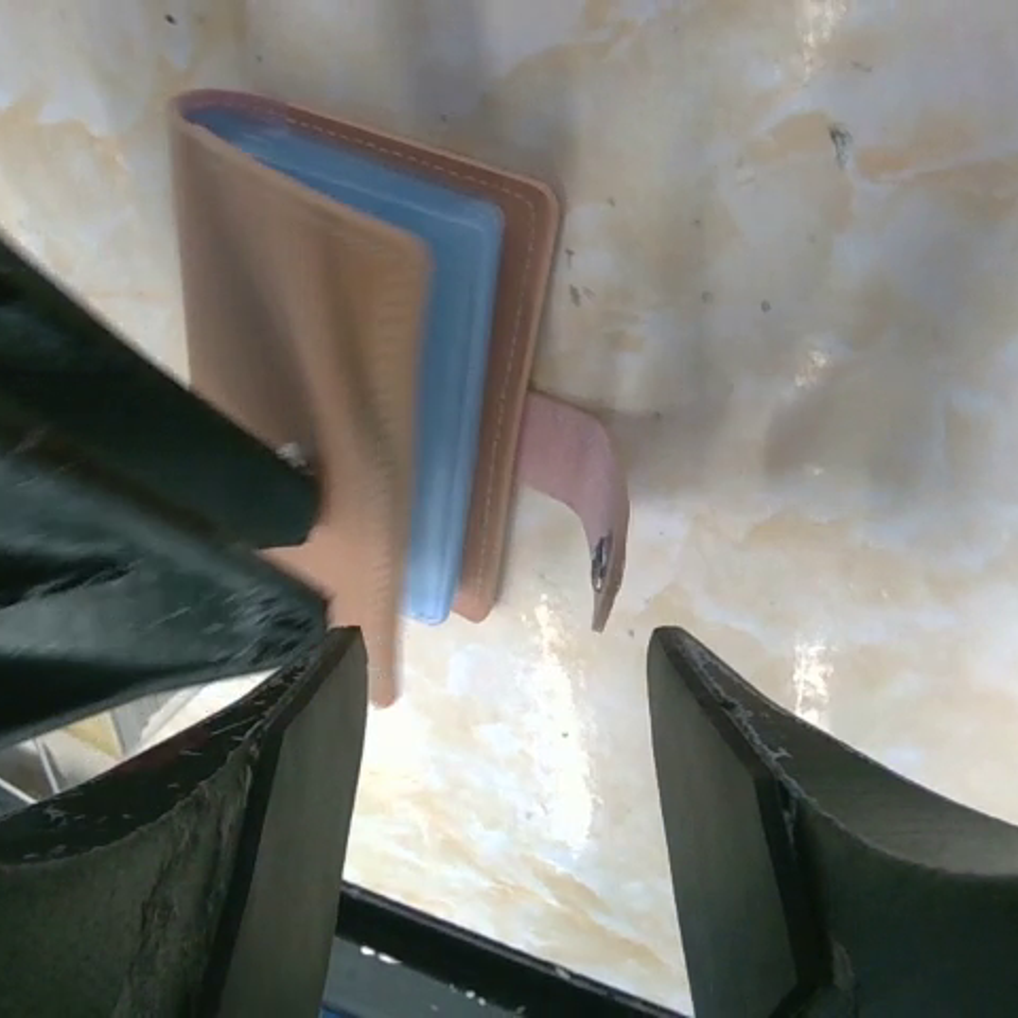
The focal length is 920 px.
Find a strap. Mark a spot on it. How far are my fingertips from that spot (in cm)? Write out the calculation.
Where the fingertips would meet: at (506, 642), depth ≈ 14.9 cm
Strap: at (571, 467), depth ≈ 18.9 cm
Forward = object depth - fingertip depth = 18.9 - 14.9 = 4.0 cm
Right of the fingertips ≈ 1.2 cm
Down from the fingertips ≈ -3.0 cm
Distance = sqrt(forward^2 + right^2 + down^2) = sqrt(4.0^2 + 1.2^2 + (-3.0)^2) = 5.1 cm
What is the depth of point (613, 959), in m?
0.278
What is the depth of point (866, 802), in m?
0.080
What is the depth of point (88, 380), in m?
0.142
